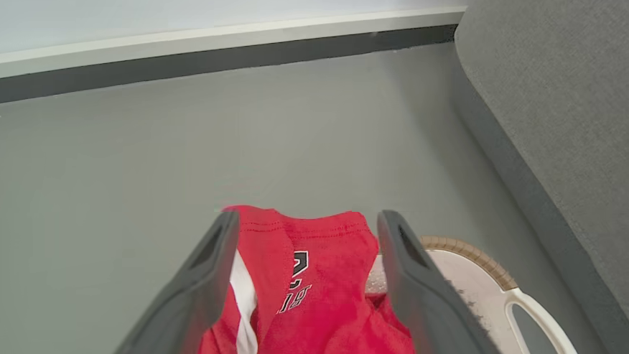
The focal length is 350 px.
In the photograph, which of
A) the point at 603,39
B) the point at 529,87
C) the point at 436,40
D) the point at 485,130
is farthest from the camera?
the point at 436,40

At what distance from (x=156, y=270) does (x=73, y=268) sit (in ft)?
0.275

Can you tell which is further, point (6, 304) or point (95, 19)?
point (95, 19)

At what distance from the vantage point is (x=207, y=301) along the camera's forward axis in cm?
8.2

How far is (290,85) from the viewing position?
1.702 ft

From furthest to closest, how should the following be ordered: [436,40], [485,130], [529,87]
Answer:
[436,40], [485,130], [529,87]

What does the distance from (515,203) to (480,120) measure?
0.445 ft

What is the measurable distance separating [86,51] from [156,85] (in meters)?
0.090

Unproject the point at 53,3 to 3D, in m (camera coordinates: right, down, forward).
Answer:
(-0.274, -0.184, 0.365)

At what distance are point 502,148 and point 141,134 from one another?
0.443m

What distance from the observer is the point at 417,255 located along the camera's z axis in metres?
0.090

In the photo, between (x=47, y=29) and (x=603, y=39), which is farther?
(x=47, y=29)

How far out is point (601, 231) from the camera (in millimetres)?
321

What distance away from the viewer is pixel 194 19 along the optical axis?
0.438 meters

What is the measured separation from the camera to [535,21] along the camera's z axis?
351 millimetres

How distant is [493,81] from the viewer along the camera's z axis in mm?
405

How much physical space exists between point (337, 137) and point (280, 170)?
0.098m

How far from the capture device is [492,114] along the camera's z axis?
41.8cm

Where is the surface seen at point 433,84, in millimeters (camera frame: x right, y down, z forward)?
(190, -146, 568)

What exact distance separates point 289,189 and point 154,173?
165 mm

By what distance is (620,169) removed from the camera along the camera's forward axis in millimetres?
299

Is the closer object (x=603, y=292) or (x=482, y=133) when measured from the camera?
(x=603, y=292)

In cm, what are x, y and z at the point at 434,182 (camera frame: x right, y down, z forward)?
(16.7, 0.9, 48.2)
